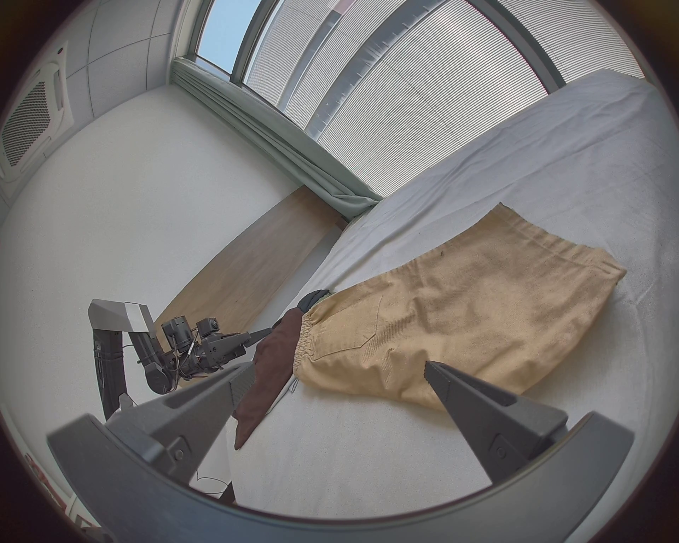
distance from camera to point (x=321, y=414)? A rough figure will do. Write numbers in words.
Twenty-six centimetres.

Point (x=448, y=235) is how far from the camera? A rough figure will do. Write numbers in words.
Thirty-three centimetres.

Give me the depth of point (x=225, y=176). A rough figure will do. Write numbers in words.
One hundred five centimetres.

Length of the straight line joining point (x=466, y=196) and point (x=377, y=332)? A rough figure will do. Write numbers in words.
Thirty-nine centimetres.

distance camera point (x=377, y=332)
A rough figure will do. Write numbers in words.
Twenty-six centimetres.

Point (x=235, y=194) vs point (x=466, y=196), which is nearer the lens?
Point (x=466, y=196).

